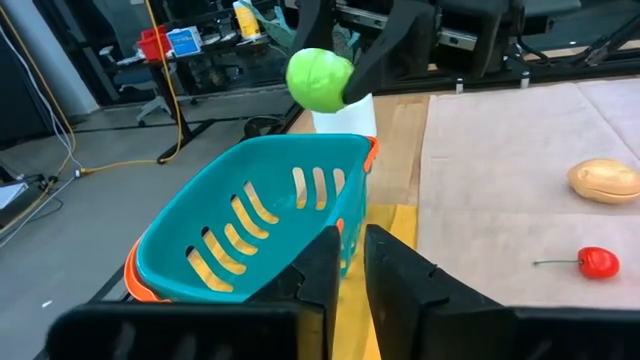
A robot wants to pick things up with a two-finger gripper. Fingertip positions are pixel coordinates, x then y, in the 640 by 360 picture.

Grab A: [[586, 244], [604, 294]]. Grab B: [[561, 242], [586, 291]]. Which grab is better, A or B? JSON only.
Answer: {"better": "A", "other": "slips"}

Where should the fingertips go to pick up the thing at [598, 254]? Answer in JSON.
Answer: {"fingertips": [[560, 254], [636, 282]]}

